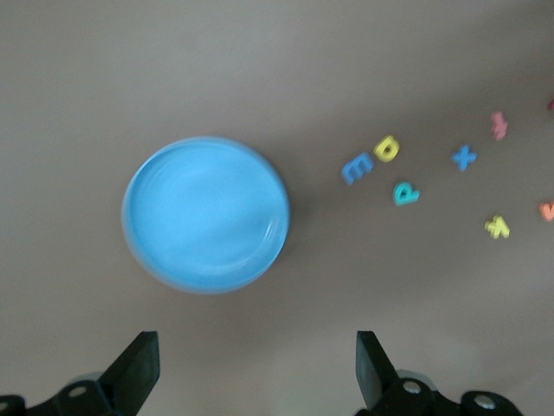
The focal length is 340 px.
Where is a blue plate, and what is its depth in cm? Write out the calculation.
Pixel: (204, 211)
Edge pixels: (122, 215), (288, 215)
Apparent size = 288 - 122 = 166 px
True size ≈ 20.0 cm
Distance = focal length × true size / apparent size = 340 × 20.0 / 166 = 41.0 cm
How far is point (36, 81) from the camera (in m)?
0.369
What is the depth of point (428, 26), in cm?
38.2
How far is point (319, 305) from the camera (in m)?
0.490
